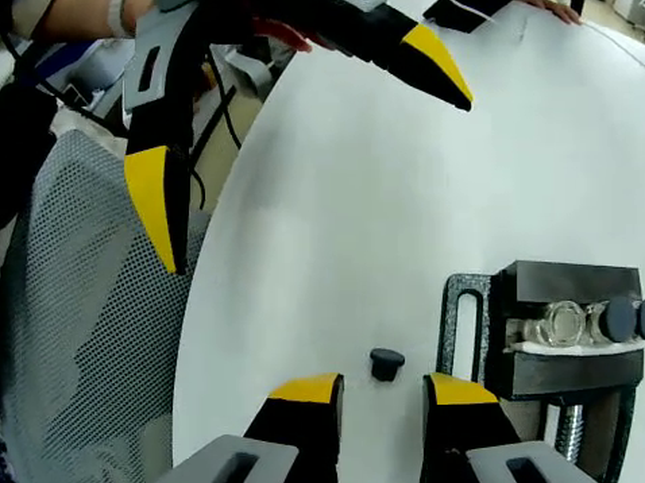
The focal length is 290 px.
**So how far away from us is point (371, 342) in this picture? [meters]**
About 0.152 meters.

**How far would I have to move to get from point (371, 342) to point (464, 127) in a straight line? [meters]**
About 0.174 meters.

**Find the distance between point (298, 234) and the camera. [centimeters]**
About 19.5 centimeters.

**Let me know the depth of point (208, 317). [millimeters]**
About 192 millimeters.

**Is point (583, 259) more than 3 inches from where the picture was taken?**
Yes.

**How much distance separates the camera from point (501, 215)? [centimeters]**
About 15.6 centimeters.

